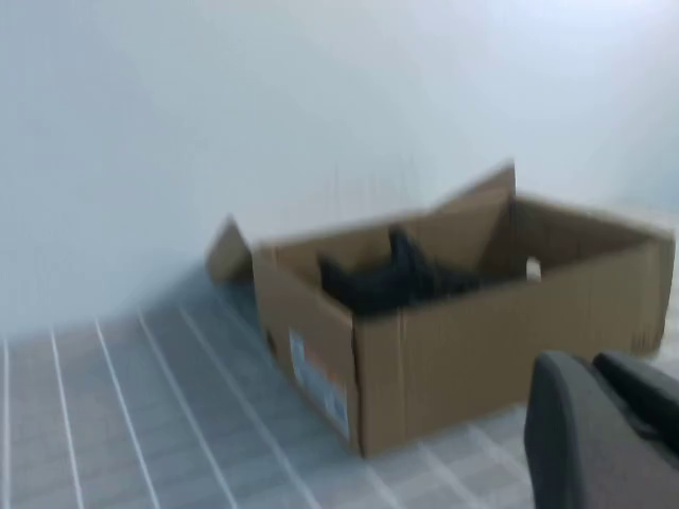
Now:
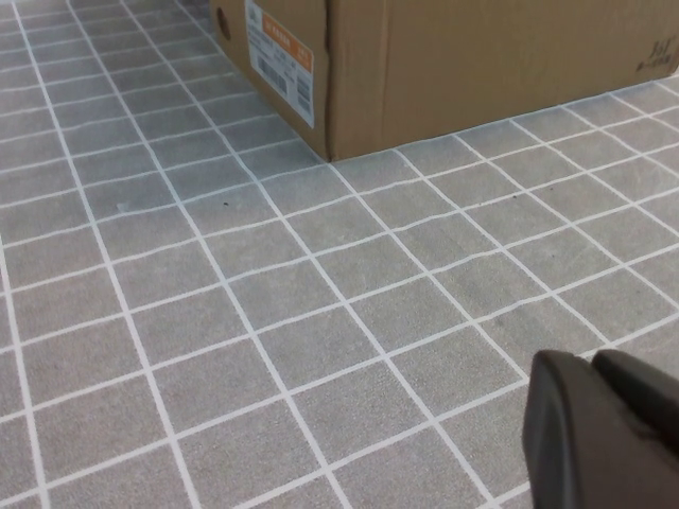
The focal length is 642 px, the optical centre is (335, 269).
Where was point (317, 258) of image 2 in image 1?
out of view
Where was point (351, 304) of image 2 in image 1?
out of view
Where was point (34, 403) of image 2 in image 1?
out of view
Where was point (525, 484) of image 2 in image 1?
out of view
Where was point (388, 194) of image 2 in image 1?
[417, 491]
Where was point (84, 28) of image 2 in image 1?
[157, 347]
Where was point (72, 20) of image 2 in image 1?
[147, 340]
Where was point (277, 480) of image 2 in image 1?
out of view
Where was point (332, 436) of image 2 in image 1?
out of view
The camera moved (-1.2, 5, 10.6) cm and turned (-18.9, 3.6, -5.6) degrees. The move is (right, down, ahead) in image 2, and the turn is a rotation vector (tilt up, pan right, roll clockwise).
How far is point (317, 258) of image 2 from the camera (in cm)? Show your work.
In image 1: out of view, so can't triangulate
Depth: about 34.7 cm
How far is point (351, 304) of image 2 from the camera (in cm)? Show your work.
In image 1: out of view, so can't triangulate
Depth: about 32.0 cm
